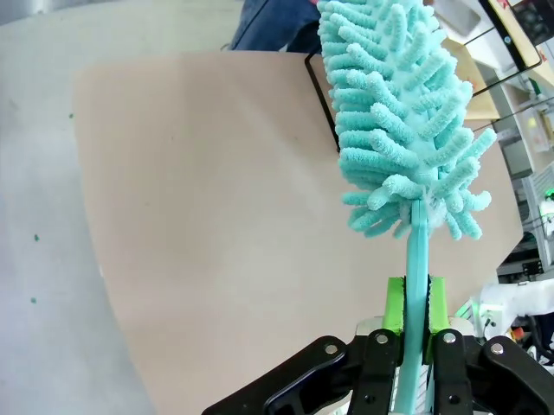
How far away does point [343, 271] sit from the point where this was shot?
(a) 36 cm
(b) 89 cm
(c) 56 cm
c
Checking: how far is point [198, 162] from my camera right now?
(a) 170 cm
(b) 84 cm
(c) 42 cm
c
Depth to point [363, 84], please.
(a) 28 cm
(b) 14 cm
b
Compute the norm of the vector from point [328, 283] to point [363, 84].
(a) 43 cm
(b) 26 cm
a
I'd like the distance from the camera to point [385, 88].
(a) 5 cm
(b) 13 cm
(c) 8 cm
b
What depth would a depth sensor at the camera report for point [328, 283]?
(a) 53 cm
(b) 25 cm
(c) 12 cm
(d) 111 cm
a
